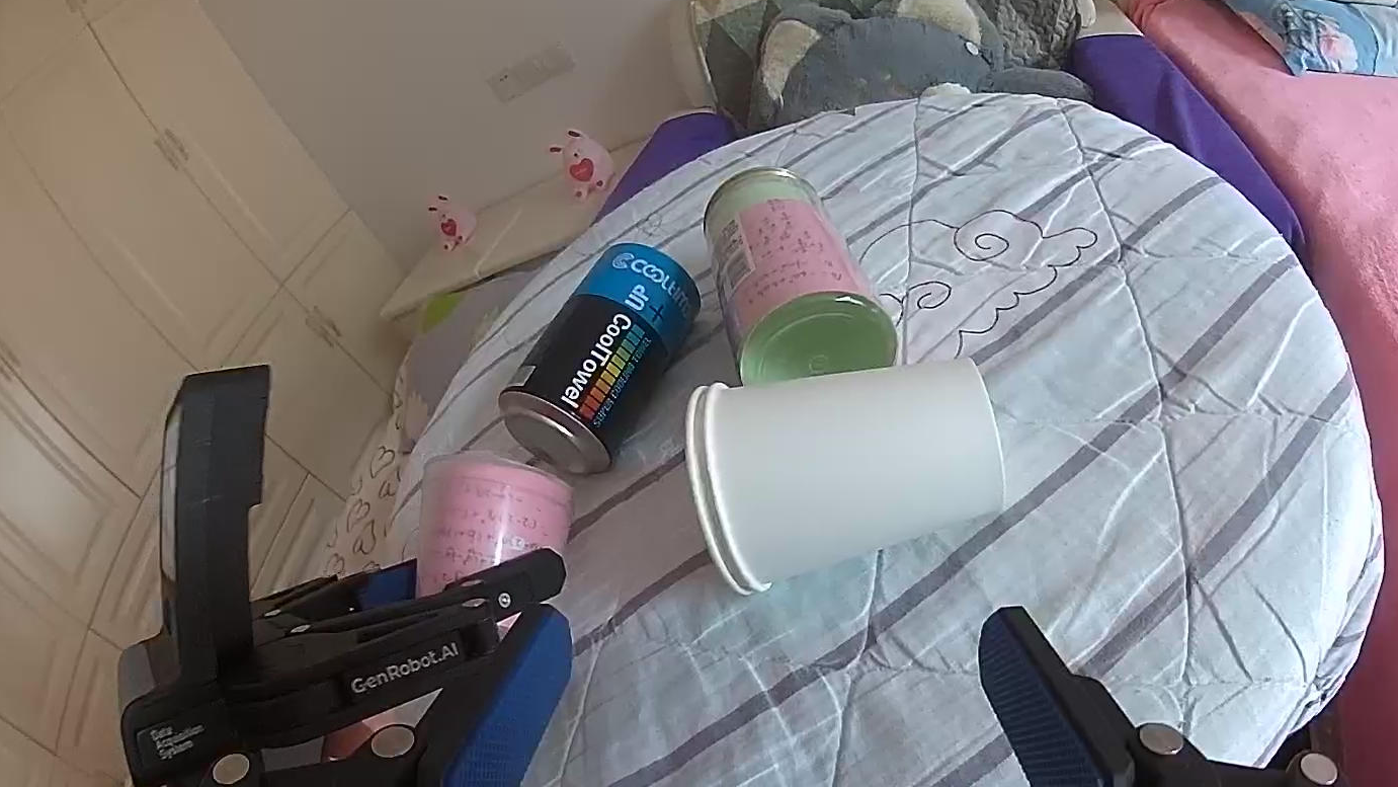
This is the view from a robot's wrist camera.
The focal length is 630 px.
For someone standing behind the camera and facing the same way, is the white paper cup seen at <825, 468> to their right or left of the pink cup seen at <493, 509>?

Right

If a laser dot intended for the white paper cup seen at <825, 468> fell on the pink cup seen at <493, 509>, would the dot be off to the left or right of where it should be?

Left

